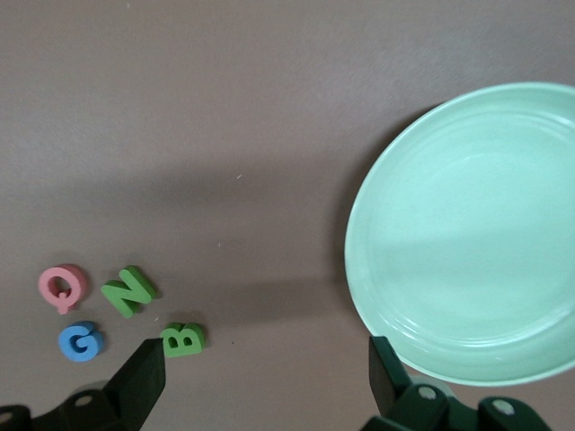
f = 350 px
To avoid a collision with the pink Q-shaped letter, should the gripper sidestep left or right?
=> right
With respect to the pink Q-shaped letter at column 63, row 300, what is the relative position of the pale mint green plate at column 460, row 240 along the camera's left/right, up/down and forward/back axes?
=> 29.2 cm to the right, then 4.8 cm up, then 2.4 cm back
